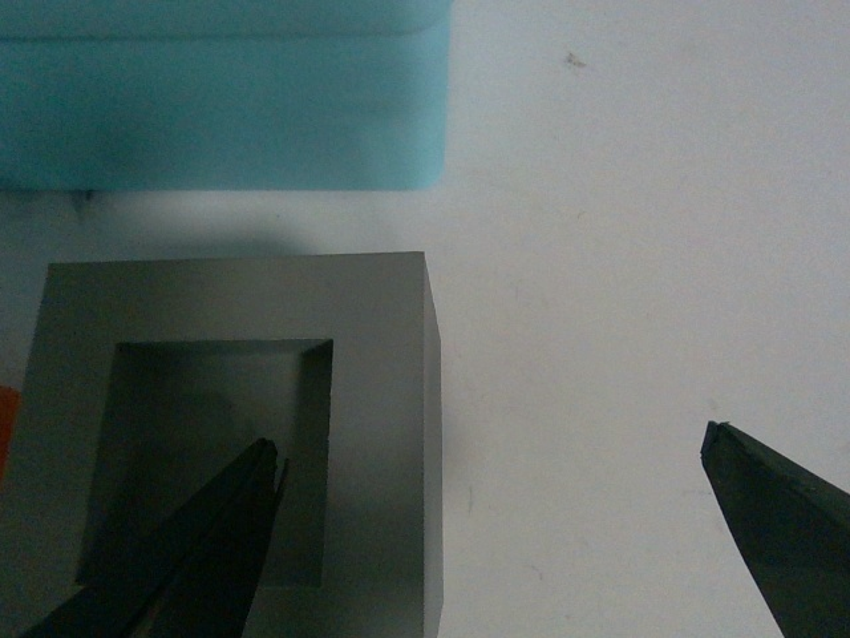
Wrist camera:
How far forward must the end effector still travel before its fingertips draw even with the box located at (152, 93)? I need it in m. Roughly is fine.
around 0.09m
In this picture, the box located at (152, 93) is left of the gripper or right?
left
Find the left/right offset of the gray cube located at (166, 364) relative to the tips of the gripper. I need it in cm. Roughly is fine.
7cm to the left
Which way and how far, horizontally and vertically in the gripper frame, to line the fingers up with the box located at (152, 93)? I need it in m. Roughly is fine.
0.09m to the left, 0.05m up
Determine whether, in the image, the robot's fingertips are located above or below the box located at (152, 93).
below
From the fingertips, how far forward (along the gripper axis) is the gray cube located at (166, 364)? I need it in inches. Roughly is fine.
around 1in
